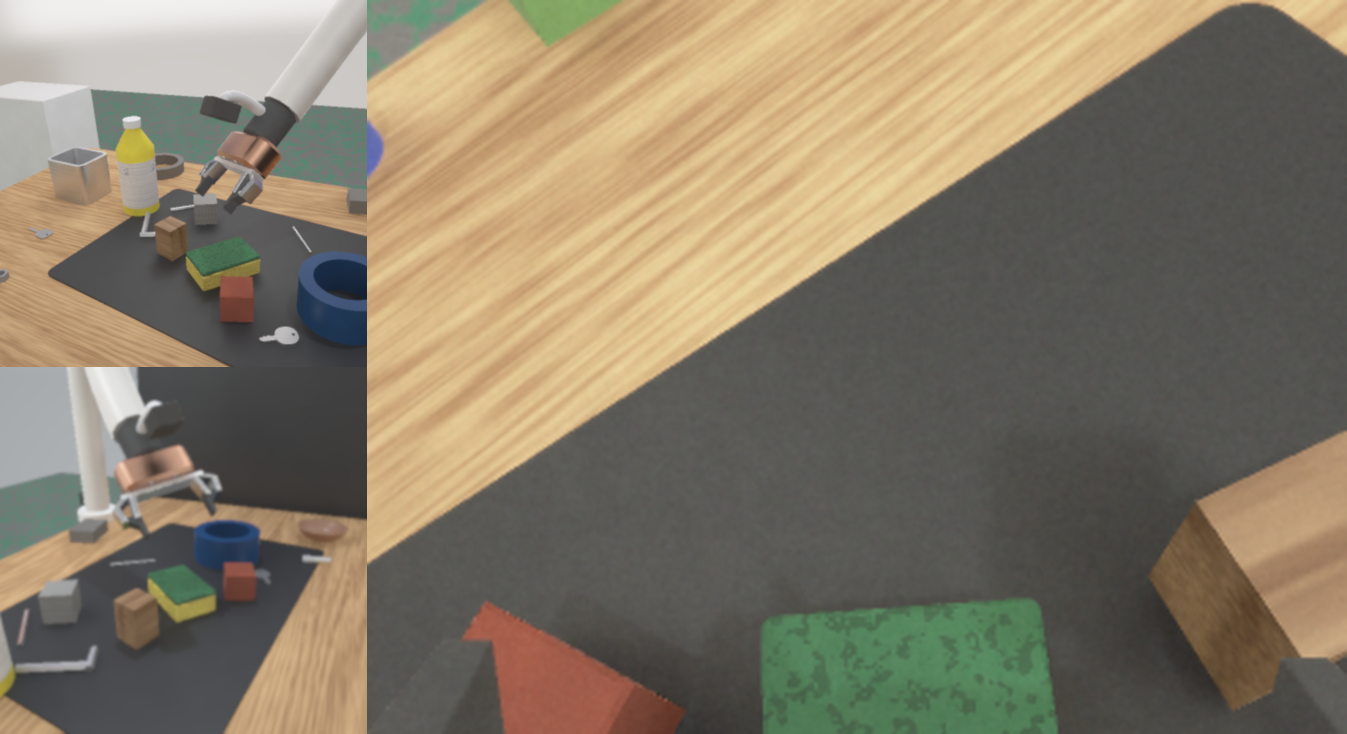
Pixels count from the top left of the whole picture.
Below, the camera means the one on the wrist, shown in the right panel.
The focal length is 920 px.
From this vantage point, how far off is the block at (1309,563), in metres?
I'd estimate 0.161 metres.
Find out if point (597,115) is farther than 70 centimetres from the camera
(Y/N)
N
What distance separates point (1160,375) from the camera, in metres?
Looks like 0.236 metres.
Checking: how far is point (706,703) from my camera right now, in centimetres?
I'd estimate 20.9 centimetres.
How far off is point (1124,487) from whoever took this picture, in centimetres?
Point (1124,487) sits about 22.3 centimetres away.
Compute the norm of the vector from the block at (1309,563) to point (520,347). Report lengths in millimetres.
Looks like 210 millimetres.
